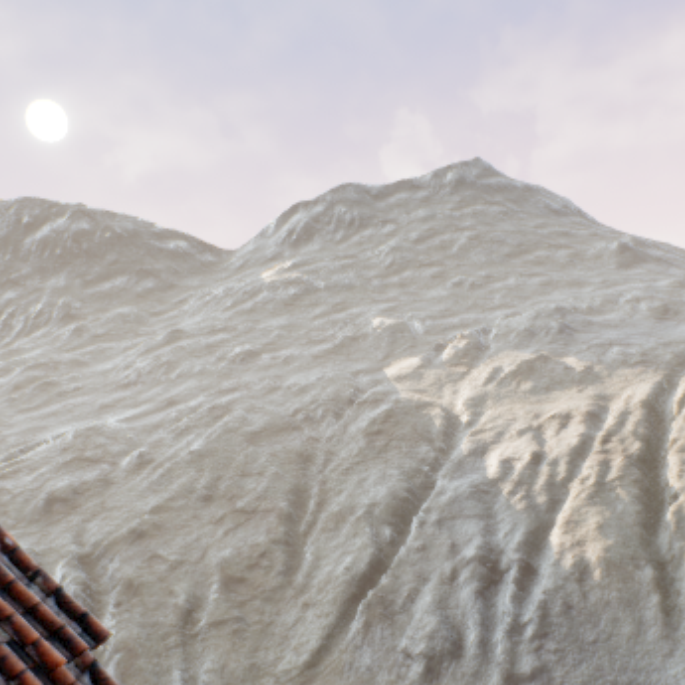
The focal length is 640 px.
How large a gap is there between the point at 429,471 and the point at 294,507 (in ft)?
24.6

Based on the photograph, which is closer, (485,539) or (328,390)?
(485,539)

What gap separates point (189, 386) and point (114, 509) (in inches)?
822

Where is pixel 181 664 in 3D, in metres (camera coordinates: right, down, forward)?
(-6.03, 12.07, 22.38)

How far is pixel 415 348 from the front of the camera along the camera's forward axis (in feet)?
180

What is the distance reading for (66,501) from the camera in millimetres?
34330

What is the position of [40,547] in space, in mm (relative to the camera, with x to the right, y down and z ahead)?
(-14747, 10090, 30123)

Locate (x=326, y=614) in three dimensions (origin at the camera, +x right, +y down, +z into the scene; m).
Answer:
(-0.64, 10.90, 24.07)

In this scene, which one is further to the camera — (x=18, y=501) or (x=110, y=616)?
(x=18, y=501)

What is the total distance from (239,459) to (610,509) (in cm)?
2071

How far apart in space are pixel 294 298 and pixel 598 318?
34.9 metres

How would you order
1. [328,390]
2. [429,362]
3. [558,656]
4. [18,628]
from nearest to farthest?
[18,628]
[558,656]
[328,390]
[429,362]

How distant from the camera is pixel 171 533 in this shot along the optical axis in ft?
101

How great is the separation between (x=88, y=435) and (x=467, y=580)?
96.3 feet

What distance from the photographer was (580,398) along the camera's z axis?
38.2 m

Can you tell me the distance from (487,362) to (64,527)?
1220 inches

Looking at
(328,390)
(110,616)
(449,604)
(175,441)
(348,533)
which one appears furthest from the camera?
(328,390)

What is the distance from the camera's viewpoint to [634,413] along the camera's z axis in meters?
33.3

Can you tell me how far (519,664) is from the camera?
794 inches

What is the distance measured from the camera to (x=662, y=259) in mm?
79606

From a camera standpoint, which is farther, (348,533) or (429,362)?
(429,362)

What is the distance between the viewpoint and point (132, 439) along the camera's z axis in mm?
42178

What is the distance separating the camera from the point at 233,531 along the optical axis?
3039cm
